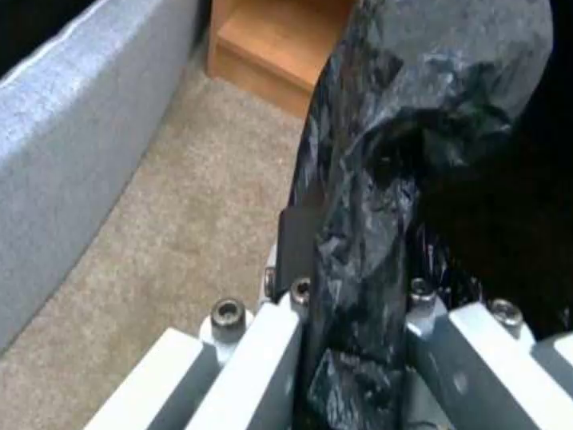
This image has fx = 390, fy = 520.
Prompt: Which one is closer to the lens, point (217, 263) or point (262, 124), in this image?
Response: point (217, 263)

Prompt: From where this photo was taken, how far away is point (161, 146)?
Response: 58.5 centimetres

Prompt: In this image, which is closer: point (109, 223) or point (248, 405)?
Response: point (248, 405)

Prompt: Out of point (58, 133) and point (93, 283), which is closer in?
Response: point (58, 133)

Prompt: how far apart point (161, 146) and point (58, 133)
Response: 22.5 centimetres

